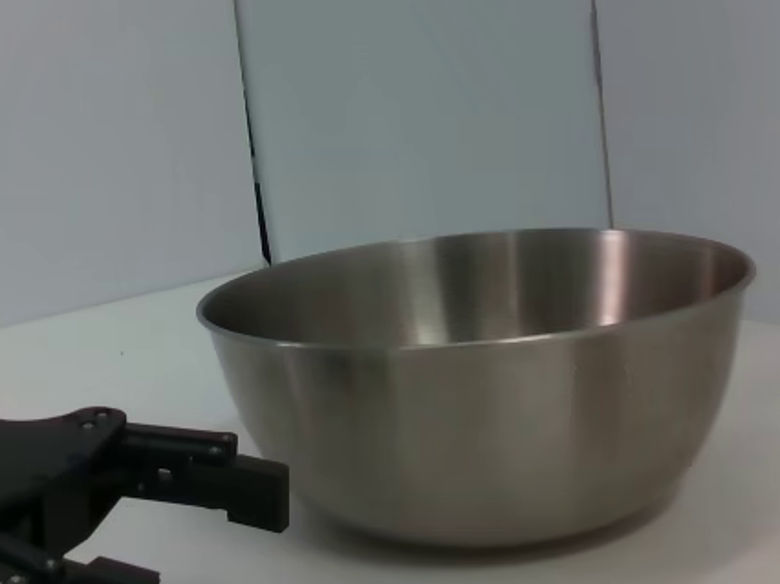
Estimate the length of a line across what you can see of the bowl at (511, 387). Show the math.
True span ≈ 18.4 cm
Edge pixels: (237, 405), (727, 375)
Span in pixels = √((727 - 237)² + (405 - 375)²) = 491 px
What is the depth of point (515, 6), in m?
0.79
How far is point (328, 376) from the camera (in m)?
0.39
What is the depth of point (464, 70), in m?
0.83
